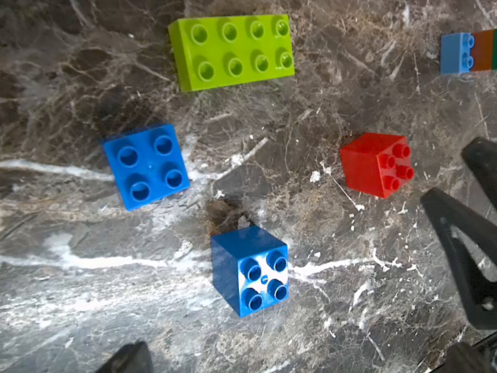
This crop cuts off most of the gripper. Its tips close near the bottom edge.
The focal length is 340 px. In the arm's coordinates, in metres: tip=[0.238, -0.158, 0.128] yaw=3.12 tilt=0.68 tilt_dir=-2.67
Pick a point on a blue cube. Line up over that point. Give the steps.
Blue cube: at (251, 269)
Spot straight below the gripper: (171, 236)
Gap right in the image ≈ 0.028 m
Gap up in the image ≈ -0.011 m
Image right, in the arm's axes = (cos(yaw), sin(yaw)) = (cos(3.12), sin(3.12)) = (-1.000, 0.022)
Image up, in the arm's axes = (-sin(yaw), cos(yaw)) = (-0.022, -1.000)
Move = gap right * image right + gap up * image up = 0.028 * (-1.000, 0.022) + (-0.011) * (-0.022, -1.000) = (-0.028, 0.012) m
Target = tip + move = (0.238, -0.158) + (-0.028, 0.012) = (0.210, -0.146) m
Length of the move = sqrt((-0.028)^2 + 0.012^2) = 0.030 m
Lined up before moving (within 0.02 m)? 0.030 >= 0.02, so no
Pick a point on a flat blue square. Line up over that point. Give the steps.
Flat blue square: at (145, 167)
Spot straight below the gripper: (171, 236)
Gap right in the image ≈ -0.015 m
Gap up in the image ≈ 0.041 m
Image right, in the arm's axes = (cos(yaw), sin(yaw)) = (cos(3.12), sin(3.12)) = (-1.000, 0.022)
Image up, in the arm's axes = (-sin(yaw), cos(yaw)) = (-0.022, -1.000)
Move = gap right * image right + gap up * image up = -0.015 * (-1.000, 0.022) + 0.041 * (-0.022, -1.000) = (0.014, -0.041) m
Target = tip + move = (0.238, -0.158) + (0.014, -0.041) = (0.252, -0.199) m
Length of the move = sqrt(0.014^2 + (-0.041)^2) = 0.043 m
Lined up before moving (within 0.02 m)? 0.043 >= 0.02, so no
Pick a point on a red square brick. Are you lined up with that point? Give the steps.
Red square brick: at (377, 165)
Spot straight below the gripper: (171, 236)
Gap right in the image ≈ 0.132 m
Gap up in the image ≈ 0.030 m
Image right, in the arm's axes = (cos(yaw), sin(yaw)) = (cos(3.12), sin(3.12)) = (-1.000, 0.022)
Image up, in the arm's axes = (-sin(yaw), cos(yaw)) = (-0.022, -1.000)
Move = gap right * image right + gap up * image up = 0.132 * (-1.000, 0.022) + 0.030 * (-0.022, -1.000) = (-0.133, -0.027) m
Target = tip + move = (0.238, -0.158) + (-0.133, -0.027) = (0.105, -0.185) m
Length of the move = sqrt((-0.133)^2 + (-0.027)^2) = 0.136 m
Lined up (within 0.02 m)? 0.136 >= 0.02, so no
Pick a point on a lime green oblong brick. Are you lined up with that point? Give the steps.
Lime green oblong brick: at (234, 50)
Spot straight below the gripper: (171, 236)
Gap right in the image ≈ 0.032 m
Gap up in the image ≈ 0.094 m
Image right, in the arm's axes = (cos(yaw), sin(yaw)) = (cos(3.12), sin(3.12)) = (-1.000, 0.022)
Image up, in the arm's axes = (-sin(yaw), cos(yaw)) = (-0.022, -1.000)
Move = gap right * image right + gap up * image up = 0.032 * (-1.000, 0.022) + 0.094 * (-0.022, -1.000) = (-0.034, -0.093) m
Target = tip + move = (0.238, -0.158) + (-0.034, -0.093) = (0.204, -0.251) m
Length of the move = sqrt((-0.034)^2 + (-0.093)^2) = 0.099 m
Lined up (within 0.02 m)? 0.099 >= 0.02, so no
